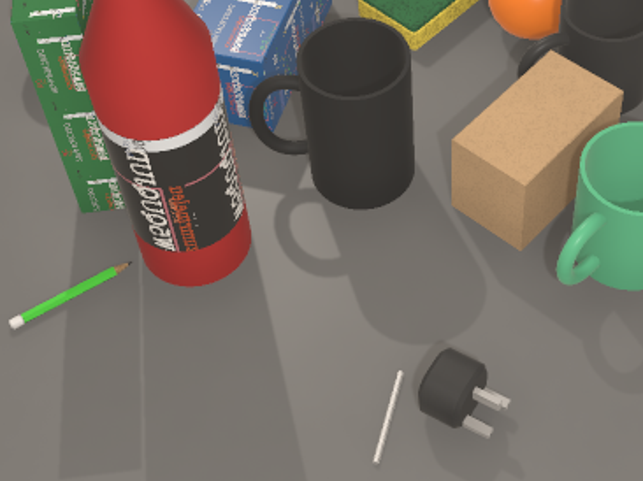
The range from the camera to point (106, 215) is 0.906 metres.
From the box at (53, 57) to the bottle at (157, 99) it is 0.103 metres.
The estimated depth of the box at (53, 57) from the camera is 0.784 metres.
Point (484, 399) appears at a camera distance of 0.764 metres.
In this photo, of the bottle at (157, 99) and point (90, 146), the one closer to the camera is the bottle at (157, 99).
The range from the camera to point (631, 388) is 0.792 metres.
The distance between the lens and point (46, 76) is 0.797 metres.
